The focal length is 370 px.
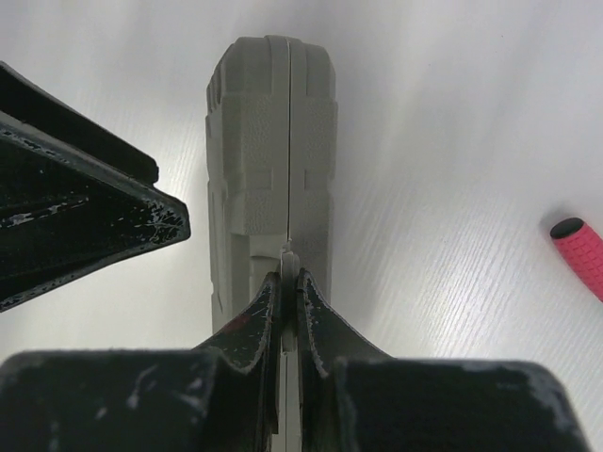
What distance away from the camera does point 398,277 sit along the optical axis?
25.9 centimetres

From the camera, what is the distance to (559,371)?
0.245 m

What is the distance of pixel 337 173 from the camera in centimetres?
25.8

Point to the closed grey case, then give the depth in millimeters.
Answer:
[270,142], 142 millimeters

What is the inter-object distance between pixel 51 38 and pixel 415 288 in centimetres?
34.4

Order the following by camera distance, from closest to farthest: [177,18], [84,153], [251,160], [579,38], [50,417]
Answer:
[50,417], [84,153], [251,160], [579,38], [177,18]

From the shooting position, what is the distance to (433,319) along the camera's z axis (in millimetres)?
258

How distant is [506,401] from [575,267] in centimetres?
24.2

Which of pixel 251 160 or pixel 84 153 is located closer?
pixel 84 153

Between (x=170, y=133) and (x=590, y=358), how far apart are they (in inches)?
13.11

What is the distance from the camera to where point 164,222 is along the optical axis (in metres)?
0.129

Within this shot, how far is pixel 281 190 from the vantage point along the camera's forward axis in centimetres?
14.6

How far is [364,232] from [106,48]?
0.242 m

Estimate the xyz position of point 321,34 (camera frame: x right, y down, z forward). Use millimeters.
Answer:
(14, -131, 246)

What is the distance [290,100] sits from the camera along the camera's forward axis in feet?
0.463

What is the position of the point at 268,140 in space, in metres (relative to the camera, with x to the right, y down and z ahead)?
(-0.012, -0.034, 0.141)

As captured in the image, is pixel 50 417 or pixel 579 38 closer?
pixel 50 417

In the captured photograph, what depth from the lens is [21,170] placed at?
0.330 feet
